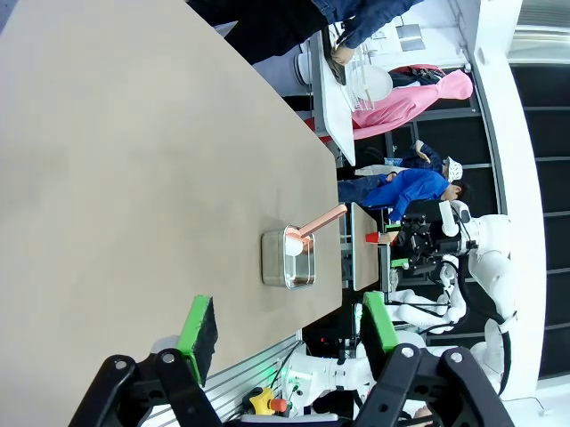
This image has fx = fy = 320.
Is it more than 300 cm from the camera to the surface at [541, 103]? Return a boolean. True
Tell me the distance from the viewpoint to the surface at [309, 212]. 92.9 cm
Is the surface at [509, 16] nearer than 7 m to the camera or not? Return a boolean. True
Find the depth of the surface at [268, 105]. 72.0 cm
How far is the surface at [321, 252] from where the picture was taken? 99.4 cm
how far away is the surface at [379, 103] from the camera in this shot 204.8 cm
